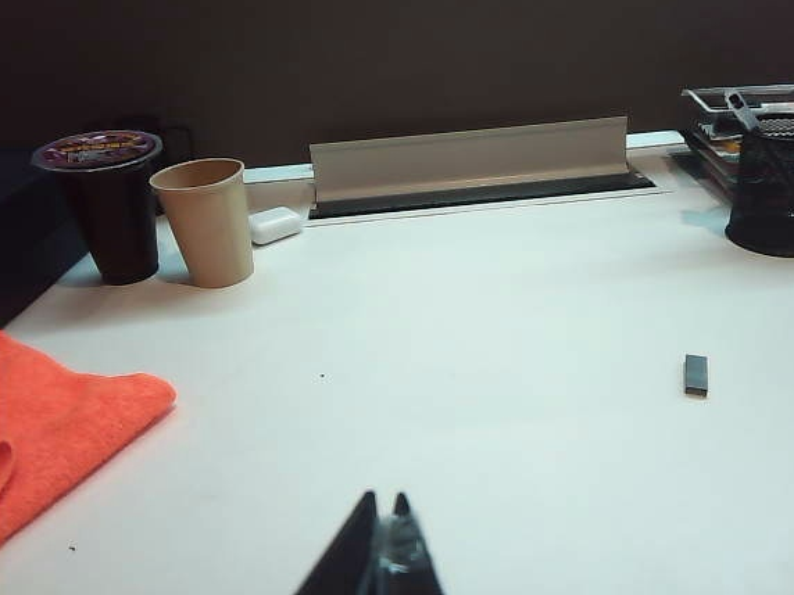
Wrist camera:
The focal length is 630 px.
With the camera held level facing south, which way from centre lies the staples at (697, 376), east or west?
west
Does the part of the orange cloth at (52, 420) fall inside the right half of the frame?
no
